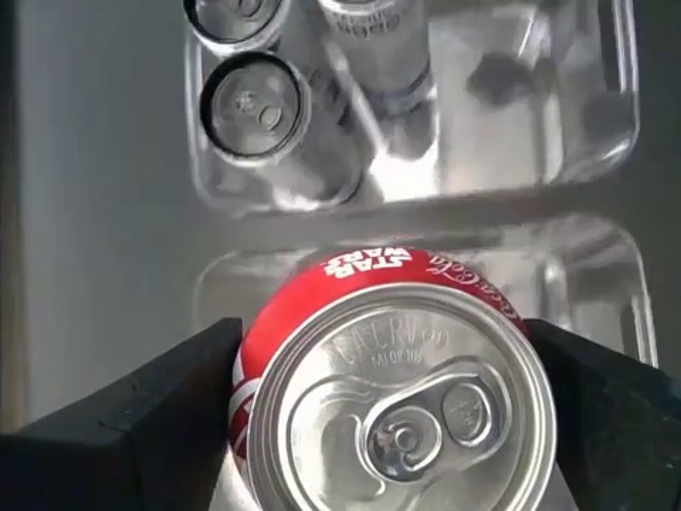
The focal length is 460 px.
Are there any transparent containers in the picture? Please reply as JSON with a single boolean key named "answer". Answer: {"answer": true}
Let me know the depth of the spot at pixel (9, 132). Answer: 45.8 centimeters
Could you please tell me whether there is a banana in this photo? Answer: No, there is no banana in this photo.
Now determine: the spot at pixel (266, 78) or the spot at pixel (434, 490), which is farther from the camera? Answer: the spot at pixel (266, 78)
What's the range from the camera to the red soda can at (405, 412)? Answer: 7.6 centimeters
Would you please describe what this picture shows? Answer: A dark gripper holds a red Coca-Cola can with Star Wars lettering above a grey surface, where there are two clear plastic trays, one of them holding several silver cans.
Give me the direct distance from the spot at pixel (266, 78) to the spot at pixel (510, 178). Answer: 21.0 centimeters
